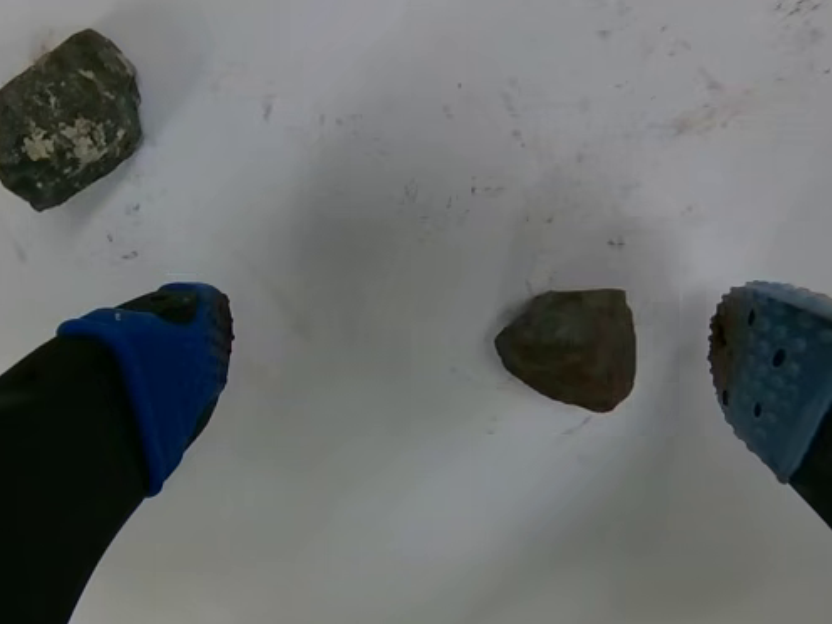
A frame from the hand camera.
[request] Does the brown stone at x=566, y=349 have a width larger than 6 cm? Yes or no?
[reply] No.
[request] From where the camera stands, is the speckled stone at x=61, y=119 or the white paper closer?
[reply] speckled stone
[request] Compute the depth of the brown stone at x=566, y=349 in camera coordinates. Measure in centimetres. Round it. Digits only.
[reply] 11
